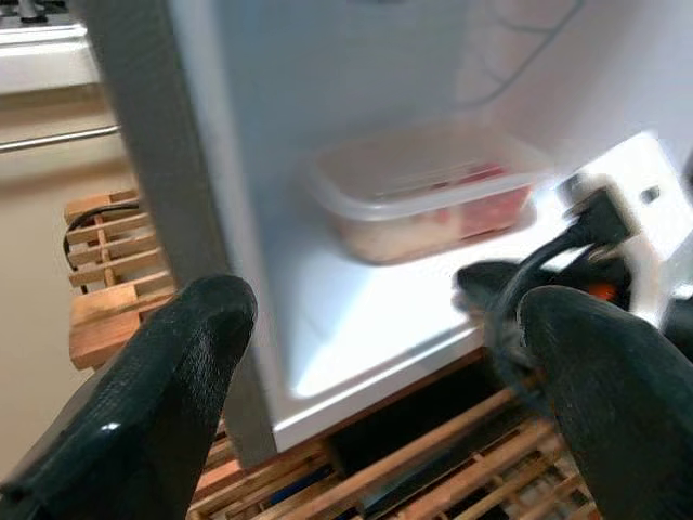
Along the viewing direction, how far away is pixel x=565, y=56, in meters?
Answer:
0.401
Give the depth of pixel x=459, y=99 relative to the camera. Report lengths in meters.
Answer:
0.460
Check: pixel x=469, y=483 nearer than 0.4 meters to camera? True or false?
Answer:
True.
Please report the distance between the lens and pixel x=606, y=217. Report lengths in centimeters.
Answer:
17.8
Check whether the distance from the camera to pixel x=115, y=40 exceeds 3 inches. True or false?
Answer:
True.
